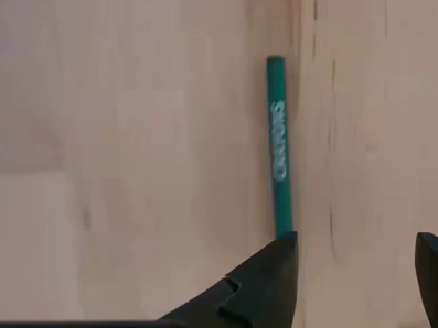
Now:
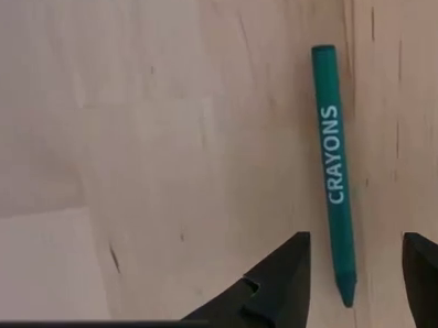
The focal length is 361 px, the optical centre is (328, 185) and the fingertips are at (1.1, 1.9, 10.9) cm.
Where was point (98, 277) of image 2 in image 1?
[70, 242]
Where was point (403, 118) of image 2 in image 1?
[334, 119]
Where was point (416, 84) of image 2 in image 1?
[345, 93]
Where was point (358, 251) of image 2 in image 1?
[299, 236]
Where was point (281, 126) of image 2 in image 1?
[239, 119]
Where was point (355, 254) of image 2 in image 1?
[297, 239]
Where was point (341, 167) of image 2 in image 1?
[285, 151]
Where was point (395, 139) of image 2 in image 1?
[328, 134]
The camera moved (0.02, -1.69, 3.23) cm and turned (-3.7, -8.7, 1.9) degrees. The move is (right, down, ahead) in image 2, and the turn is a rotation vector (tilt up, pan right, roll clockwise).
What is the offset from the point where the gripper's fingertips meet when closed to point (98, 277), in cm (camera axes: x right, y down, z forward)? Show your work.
Match in image 1: (70, 242)
Lens distortion: small
Corrected for the turn = (70, 242) rotated by (3.7, 8.7, -1.9) degrees = (148, 221)
Parallax in y = 221 - 277 = -56 px
Pixels from centre = 221 - 185 = 36 px
Depth = (focal length * move down - pixels from centre * move ahead) / parallax = (361 * (-1.69) - 36 * 3.23) / (-56) = (-610.09 - 116.28) / (-56) = -726.37 / (-56) = 13.0 cm
Right of the camera = (x - centre x) * depth / focal length = (98 - 328) * 13.0 / 361 = -8.3 cm
Down from the camera = (y - centre y) * depth / focal length = (277 - 185) * 13.0 / 361 = 3.3 cm
From the fingertips = (right, down, depth) - fingertips = (-8.3, 3.3, 13.0) - (1.1, 1.9, 10.9) = (-9.4, 1.4, 2.1) cm
Between the fingers? no
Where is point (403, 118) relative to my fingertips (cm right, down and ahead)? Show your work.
Match in image 1: (334, 119)
Lens distortion: small
Corrected for the turn = (334, 119) rotated by (3.7, 8.7, -1.9) degrees = (387, 92)
Parallax in y = 92 - 118 = -26 px
Pixels from centre = 92 - 185 = -93 px
Depth = (focal length * move down - pixels from centre * move ahead) / parallax = (361 * (-1.69) - (-93) * 3.23) / (-26) = (-610.09 - (-300.39)) / (-26) = -309.7 / (-26) = 11.9 cm
Right of the camera = (x - centre x) * depth / focal length = (403 - 328) * 11.9 / 361 = 2.5 cm
Down from the camera = (y - centre y) * depth / focal length = (118 - 185) * 11.9 / 361 = -2.2 cm
From the fingertips = (right, down, depth) - fingertips = (2.5, -2.2, 11.9) - (1.1, 1.9, 10.9) = (1.4, -4.1, 1.0) cm
Between the fingers? no
